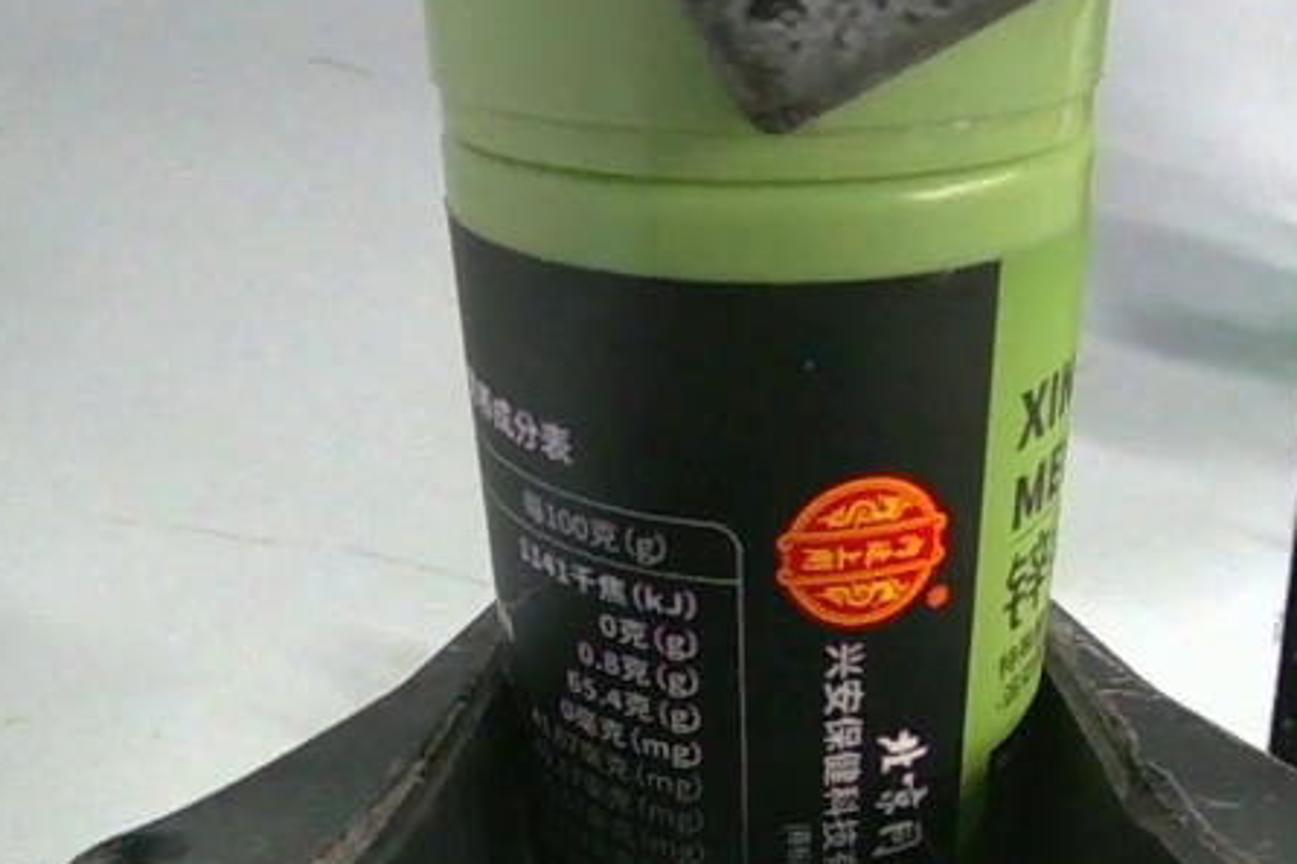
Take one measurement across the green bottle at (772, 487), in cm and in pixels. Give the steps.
Physical size ~ 4.9 cm
Opposite edges: (484, 487), (1059, 487)
Apparent size = 1059 - 484 = 575 px
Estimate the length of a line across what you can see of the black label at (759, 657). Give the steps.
Physical size ~ 4.0 cm
Opposite edges: (509, 640), (967, 672)
Apparent size = sqrt((967 - 509)**2 + (672 - 640)**2) = 459 px
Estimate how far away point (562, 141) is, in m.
0.09
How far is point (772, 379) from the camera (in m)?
0.09
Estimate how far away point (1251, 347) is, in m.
0.45
